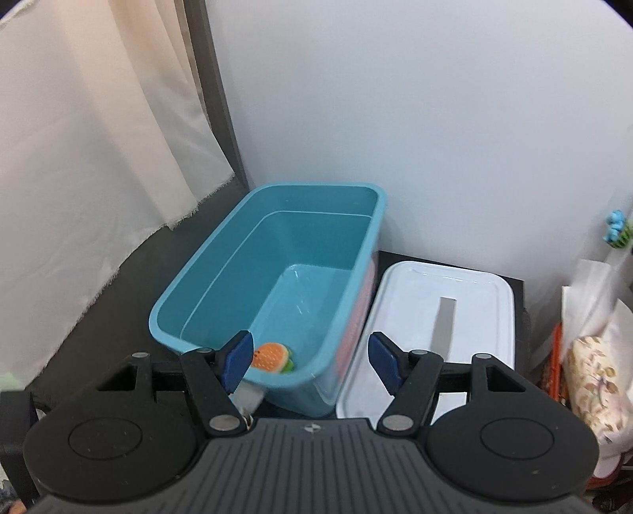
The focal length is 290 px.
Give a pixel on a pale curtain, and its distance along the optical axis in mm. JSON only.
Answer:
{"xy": [79, 157], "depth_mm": 215}

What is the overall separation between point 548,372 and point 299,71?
21.15 inches

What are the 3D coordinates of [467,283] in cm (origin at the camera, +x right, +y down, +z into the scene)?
(22.3, 2.3, 38.2)

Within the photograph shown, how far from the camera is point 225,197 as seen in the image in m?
0.40

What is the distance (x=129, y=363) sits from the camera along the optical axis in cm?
7.7

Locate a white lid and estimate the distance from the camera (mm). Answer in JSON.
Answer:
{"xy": [431, 314], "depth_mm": 363}

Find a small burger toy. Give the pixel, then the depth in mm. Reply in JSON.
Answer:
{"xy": [273, 357], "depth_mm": 354}

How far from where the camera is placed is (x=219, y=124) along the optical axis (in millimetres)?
426

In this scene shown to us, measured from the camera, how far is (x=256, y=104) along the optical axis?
0.40 meters

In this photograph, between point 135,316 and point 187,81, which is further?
point 187,81

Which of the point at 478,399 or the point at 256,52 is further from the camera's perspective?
the point at 256,52

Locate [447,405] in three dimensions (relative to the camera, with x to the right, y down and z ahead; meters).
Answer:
(0.142, 0.146, 0.263)

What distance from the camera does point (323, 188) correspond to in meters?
0.38

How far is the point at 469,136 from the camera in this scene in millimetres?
293

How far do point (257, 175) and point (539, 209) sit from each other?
1.526 ft

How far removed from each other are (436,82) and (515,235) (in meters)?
0.23

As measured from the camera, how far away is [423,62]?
257 mm

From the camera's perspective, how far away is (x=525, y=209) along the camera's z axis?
31.1 cm

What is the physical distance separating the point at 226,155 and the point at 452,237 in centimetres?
39.3

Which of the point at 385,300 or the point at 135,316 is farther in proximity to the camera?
the point at 385,300
